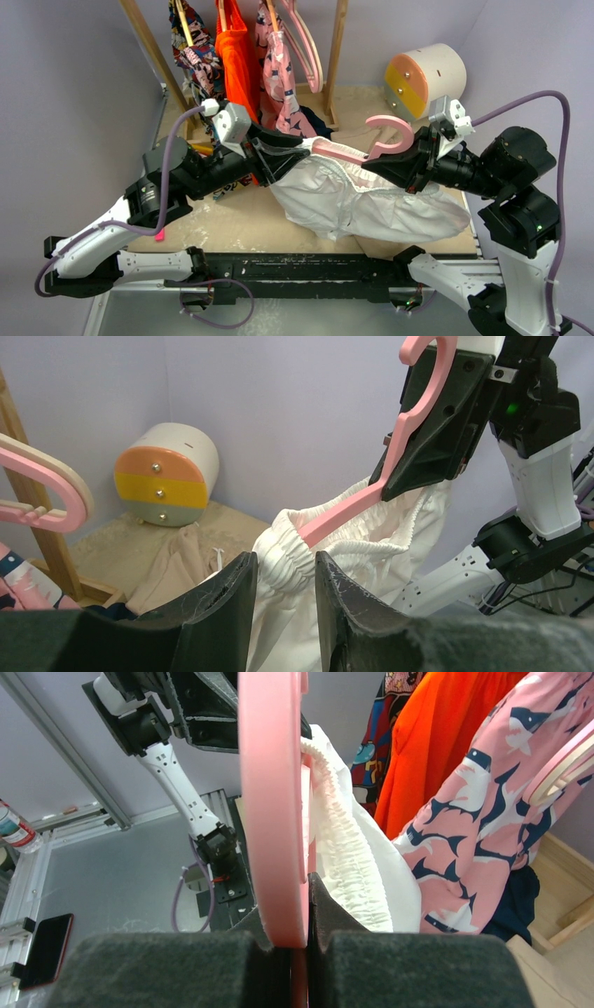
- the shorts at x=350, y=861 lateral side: right
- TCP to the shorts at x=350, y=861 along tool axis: 1.8 centimetres
